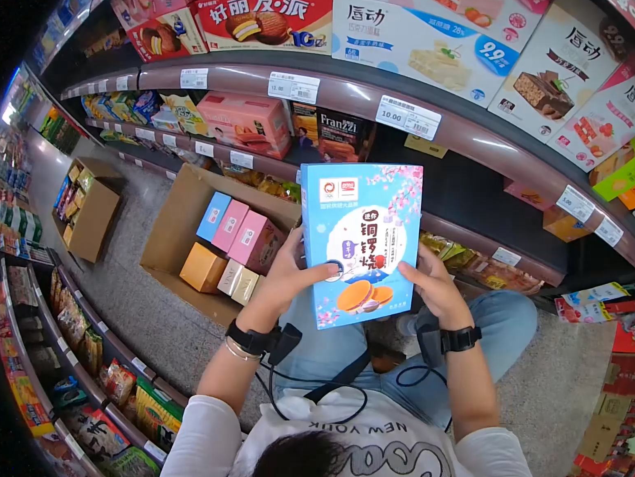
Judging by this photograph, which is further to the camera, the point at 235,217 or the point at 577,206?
the point at 235,217

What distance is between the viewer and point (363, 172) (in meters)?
0.297

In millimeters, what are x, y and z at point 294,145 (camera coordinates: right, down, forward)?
(-64, -232, 604)

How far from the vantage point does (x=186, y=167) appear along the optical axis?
2.037 ft

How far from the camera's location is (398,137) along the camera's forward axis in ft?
1.957

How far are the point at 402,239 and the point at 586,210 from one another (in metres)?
0.311

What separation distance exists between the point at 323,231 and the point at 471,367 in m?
0.307

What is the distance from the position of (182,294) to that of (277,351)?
0.434m

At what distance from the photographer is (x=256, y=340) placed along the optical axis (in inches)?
12.98

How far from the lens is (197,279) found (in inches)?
27.90

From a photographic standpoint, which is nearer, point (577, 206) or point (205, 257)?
point (577, 206)

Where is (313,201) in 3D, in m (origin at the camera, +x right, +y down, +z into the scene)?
(-0.005, -0.043, 0.298)

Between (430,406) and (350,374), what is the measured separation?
0.188m

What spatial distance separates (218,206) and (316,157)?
37.6 centimetres

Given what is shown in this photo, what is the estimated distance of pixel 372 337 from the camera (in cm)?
95.9

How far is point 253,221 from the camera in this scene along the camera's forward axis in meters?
0.757

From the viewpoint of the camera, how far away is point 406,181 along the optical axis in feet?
1.011

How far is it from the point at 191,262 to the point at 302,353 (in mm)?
469

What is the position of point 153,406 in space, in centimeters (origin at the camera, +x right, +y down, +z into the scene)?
(-69.2, 64.2, 67.3)

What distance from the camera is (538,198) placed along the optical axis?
0.491 meters
